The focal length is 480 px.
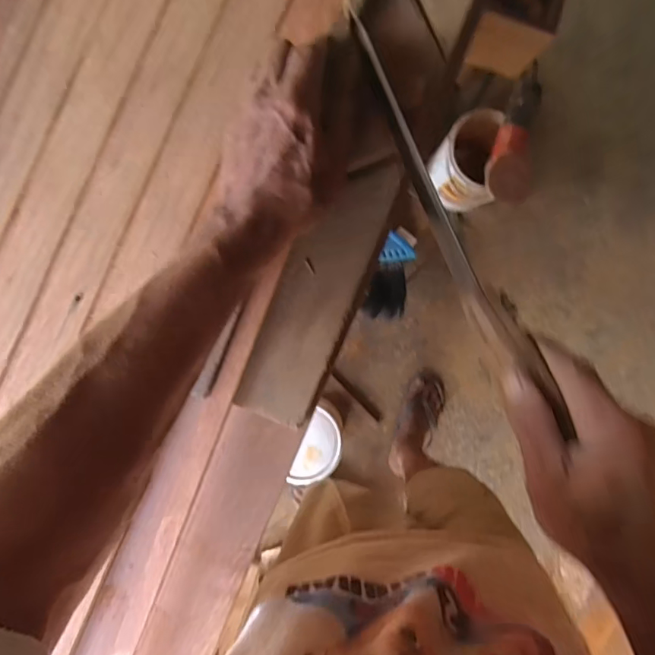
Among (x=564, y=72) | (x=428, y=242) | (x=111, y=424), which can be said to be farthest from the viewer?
(x=564, y=72)

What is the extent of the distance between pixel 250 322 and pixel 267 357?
3.1cm

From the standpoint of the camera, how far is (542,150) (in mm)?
1251

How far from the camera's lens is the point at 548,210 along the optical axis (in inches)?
49.66

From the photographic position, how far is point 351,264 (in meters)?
0.38

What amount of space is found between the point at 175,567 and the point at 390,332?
0.93 metres

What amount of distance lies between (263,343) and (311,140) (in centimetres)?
14.9

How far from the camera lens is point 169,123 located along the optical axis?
0.41m

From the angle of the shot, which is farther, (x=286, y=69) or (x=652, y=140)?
(x=652, y=140)

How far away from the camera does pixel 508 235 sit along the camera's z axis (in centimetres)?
121.2

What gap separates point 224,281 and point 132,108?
0.24m

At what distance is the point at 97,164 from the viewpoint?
0.41m

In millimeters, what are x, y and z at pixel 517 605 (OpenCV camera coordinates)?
(174, 255, 442)

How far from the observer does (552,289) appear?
4.097 ft

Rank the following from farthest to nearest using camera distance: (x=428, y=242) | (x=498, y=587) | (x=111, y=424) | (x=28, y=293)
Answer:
(x=428, y=242) > (x=498, y=587) > (x=28, y=293) > (x=111, y=424)

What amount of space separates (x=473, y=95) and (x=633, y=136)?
47.7 cm

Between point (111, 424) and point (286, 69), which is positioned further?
point (286, 69)

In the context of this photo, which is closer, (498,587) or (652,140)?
(498,587)

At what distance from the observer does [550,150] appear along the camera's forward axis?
49.11 inches

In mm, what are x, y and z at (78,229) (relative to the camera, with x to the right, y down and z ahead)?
(-214, -85, 415)

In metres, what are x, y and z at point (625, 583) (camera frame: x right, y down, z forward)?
(0.163, 0.140, 0.264)

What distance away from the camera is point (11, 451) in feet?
0.68

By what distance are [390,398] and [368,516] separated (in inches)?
22.97
